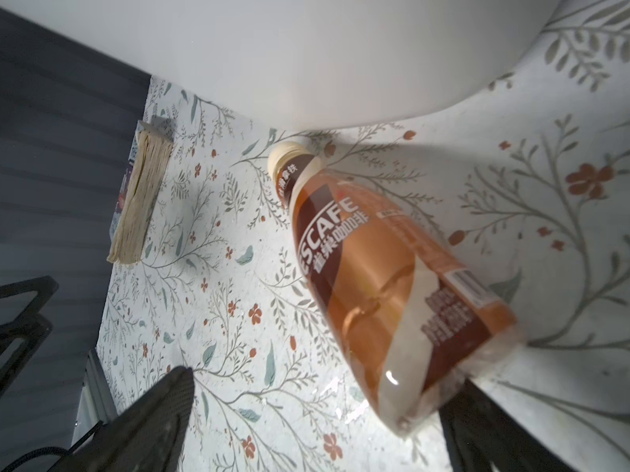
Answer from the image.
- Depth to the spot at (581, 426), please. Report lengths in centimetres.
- Roughly 9.8cm
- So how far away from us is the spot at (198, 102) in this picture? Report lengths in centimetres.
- Roughly 34.9cm
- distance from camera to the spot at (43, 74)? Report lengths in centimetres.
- Roughly 45.8cm
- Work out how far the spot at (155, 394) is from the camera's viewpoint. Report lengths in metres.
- Roughly 0.079m
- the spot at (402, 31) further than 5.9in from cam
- No
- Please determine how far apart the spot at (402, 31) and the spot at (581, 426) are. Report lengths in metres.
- Roughly 0.145m
